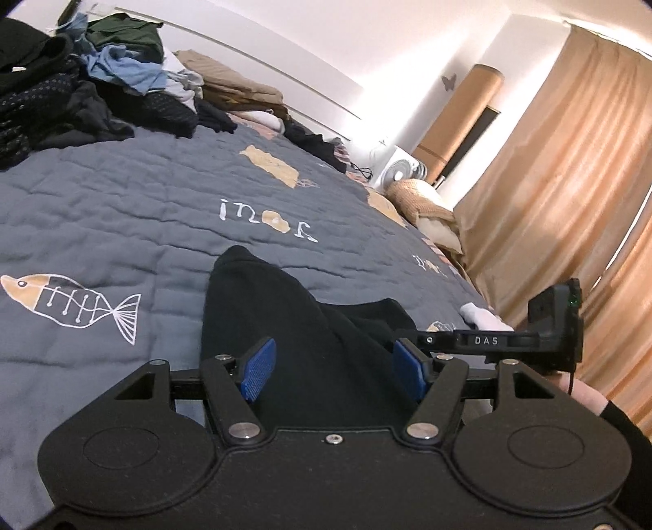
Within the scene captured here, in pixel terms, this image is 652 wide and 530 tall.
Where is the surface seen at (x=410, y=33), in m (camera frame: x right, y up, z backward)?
(0.521, 1.635, -1.591)

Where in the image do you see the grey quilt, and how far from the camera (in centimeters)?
(122, 212), 29.7 centimeters

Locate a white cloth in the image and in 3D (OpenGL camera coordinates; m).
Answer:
(485, 320), at (0.352, -0.118, -0.651)

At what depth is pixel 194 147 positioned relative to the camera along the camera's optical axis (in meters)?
0.625

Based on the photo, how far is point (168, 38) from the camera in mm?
1049

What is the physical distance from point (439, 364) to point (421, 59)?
2348 mm

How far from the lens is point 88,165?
309 mm

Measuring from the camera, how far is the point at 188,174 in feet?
1.580

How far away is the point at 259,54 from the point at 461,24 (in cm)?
160.9

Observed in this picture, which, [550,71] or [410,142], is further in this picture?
[410,142]

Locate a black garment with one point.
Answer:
(294,326)

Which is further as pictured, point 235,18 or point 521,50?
point 521,50

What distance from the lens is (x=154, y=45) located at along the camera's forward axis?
0.561 m

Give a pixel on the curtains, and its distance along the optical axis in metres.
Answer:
(571, 184), 1.257 metres

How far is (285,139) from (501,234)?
128.4 centimetres

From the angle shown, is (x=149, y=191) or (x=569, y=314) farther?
(x=149, y=191)

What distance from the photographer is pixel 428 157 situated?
2032mm

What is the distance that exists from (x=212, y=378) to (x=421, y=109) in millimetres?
2420

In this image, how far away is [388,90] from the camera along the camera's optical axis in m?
1.814

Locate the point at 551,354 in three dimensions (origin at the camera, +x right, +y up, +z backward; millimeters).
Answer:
(204, -80, -228)

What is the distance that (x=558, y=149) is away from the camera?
1328 mm
